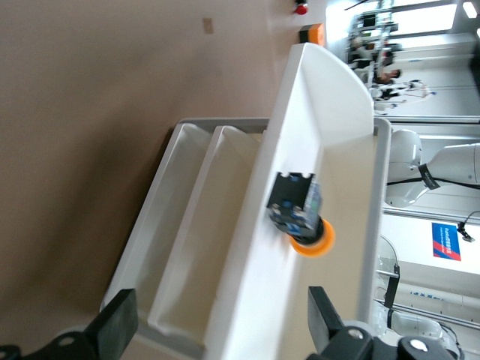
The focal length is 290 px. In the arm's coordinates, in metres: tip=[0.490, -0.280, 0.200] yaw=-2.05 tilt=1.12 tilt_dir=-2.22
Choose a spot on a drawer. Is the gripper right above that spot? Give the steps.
Drawer: at (331, 120)
Spot straight below the gripper: (19, 234)
Error right in the image ≈ 0.201 m
Error up in the image ≈ 0.089 m
Image right, in the arm's axes = (cos(yaw), sin(yaw)) = (cos(-2.05), sin(-2.05)) = (-0.461, -0.887)
Image up, in the arm's axes = (-sin(yaw), cos(yaw)) = (0.887, -0.461)
Move = error right × image right + error up × image up = 0.201 × (-0.461, -0.887) + 0.089 × (0.887, -0.461) = (-0.014, -0.219) m
Target = tip + move = (0.490, -0.280) + (-0.014, -0.219) = (0.476, -0.499) m
Distance to move = √((-0.014)² + (-0.219)²) = 0.219 m
Lined up (within 0.02 m)? 0.219 ≥ 0.02, so no
